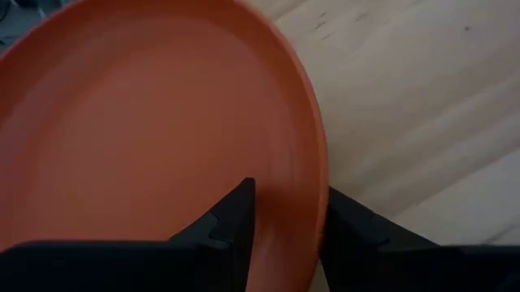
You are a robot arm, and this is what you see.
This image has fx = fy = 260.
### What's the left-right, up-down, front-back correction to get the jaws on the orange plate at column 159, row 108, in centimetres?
Left by 6.3 centimetres, then up by 2.9 centimetres, then forward by 3.6 centimetres.

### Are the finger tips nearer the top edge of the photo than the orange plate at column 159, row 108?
No.

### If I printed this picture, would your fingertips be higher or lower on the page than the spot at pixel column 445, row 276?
Higher.

